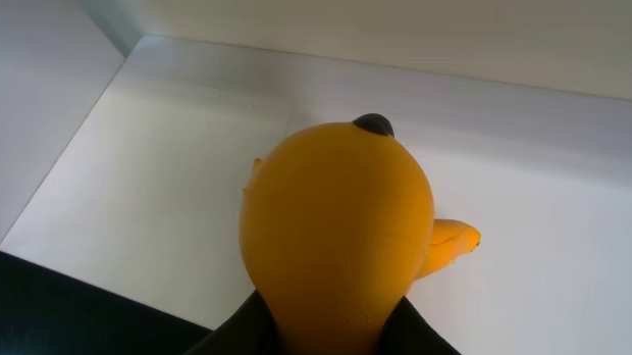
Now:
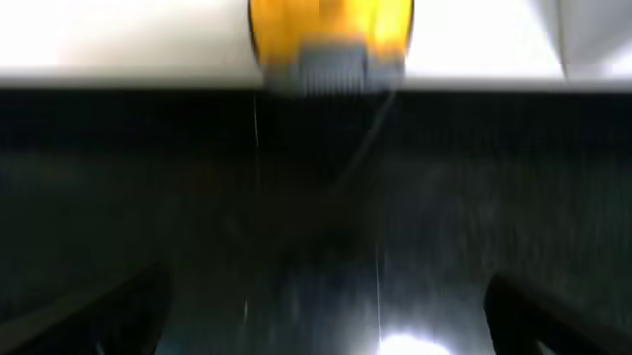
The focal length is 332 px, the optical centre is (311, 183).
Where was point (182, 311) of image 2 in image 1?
out of view
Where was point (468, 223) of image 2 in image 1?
out of view
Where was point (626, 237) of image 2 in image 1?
out of view
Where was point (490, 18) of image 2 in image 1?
out of view
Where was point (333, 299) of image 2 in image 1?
out of view
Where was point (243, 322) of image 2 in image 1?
out of view
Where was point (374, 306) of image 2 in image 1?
out of view
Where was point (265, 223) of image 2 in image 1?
out of view
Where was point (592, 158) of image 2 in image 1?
out of view
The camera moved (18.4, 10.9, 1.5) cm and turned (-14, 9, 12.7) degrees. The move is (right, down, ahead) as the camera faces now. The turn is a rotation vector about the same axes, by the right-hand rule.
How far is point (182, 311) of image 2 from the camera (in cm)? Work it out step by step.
Match in image 1: out of view, so can't triangulate
Depth ≈ 22.3 cm
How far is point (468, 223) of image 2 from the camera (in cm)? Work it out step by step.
Match in image 1: out of view, so can't triangulate
Depth ≈ 22.6 cm
